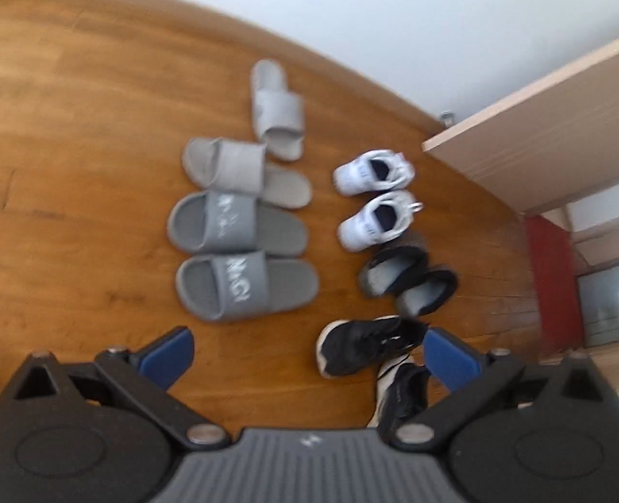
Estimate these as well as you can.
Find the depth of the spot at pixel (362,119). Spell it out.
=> eighty-seven centimetres
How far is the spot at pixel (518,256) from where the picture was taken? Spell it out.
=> one hundred thirty centimetres
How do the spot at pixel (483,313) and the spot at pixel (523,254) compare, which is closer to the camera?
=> the spot at pixel (483,313)
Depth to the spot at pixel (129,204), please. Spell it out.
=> forty-nine centimetres
